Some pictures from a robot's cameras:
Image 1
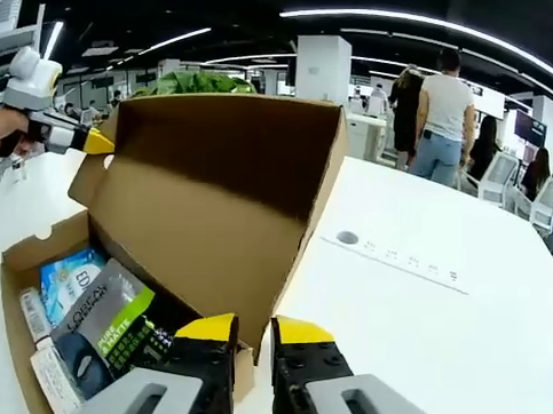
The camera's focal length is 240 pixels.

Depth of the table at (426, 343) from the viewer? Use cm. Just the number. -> 21.9
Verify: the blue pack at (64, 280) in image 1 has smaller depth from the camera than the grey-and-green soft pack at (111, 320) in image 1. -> No
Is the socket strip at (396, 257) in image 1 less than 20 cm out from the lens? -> No
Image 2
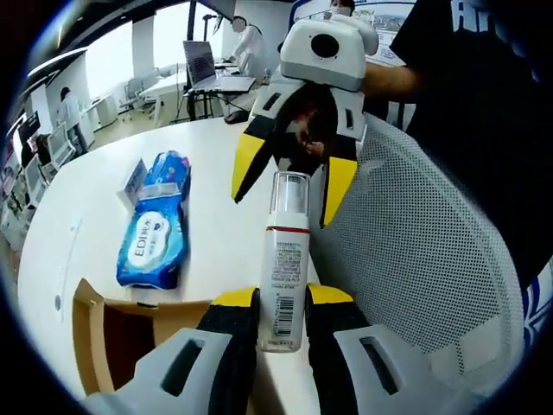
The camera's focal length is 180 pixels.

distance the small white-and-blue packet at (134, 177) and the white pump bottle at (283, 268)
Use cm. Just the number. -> 40.0
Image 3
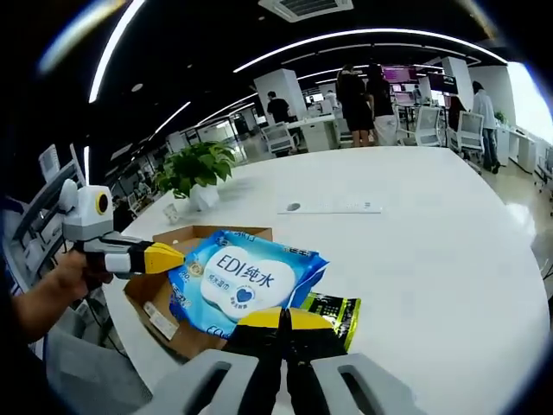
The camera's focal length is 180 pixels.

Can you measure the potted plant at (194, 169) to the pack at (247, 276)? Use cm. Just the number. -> 63.3
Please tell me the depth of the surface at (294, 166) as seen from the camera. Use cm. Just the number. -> 87.2
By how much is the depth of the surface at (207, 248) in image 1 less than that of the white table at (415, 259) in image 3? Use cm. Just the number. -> 8.3
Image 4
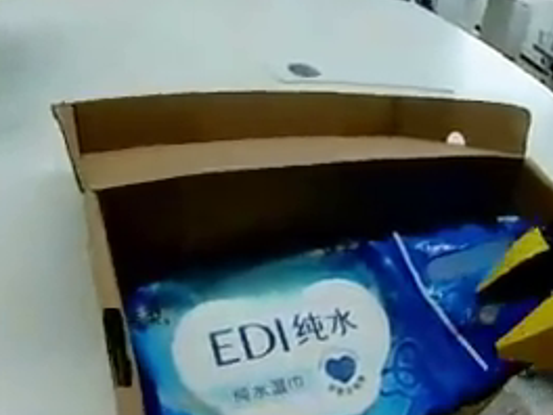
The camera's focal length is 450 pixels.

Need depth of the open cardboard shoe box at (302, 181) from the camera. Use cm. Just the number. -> 21.6
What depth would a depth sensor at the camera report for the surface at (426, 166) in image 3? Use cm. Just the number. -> 51.2
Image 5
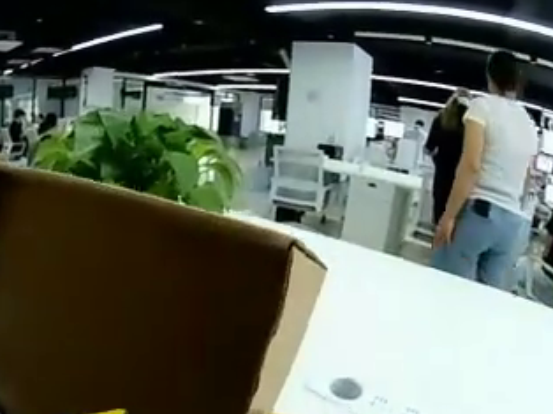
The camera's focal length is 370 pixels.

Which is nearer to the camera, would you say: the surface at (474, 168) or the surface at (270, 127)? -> surface at (474, 168)
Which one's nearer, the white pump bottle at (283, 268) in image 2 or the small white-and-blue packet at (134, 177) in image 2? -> white pump bottle
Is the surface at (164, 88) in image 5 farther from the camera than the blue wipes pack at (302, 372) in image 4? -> Yes
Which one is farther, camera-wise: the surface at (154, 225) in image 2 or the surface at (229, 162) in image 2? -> surface at (229, 162) in image 2
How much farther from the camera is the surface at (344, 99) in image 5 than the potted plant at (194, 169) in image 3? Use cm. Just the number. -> 473.9
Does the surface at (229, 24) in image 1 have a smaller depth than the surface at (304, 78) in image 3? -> Yes
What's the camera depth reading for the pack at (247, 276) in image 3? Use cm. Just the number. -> 17.1
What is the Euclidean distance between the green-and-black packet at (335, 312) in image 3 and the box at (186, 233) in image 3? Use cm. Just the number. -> 47.4
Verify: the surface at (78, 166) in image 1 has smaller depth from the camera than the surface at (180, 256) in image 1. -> No
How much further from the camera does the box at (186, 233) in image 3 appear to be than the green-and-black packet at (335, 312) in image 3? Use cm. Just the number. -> 26.2
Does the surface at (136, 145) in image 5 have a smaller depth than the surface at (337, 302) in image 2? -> No
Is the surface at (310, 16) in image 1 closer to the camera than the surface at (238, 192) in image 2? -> No
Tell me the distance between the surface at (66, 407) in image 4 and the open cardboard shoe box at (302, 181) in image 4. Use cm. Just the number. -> 16.1
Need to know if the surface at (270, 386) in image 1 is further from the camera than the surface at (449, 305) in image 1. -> No
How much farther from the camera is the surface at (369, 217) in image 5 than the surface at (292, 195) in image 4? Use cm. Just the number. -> 288.3
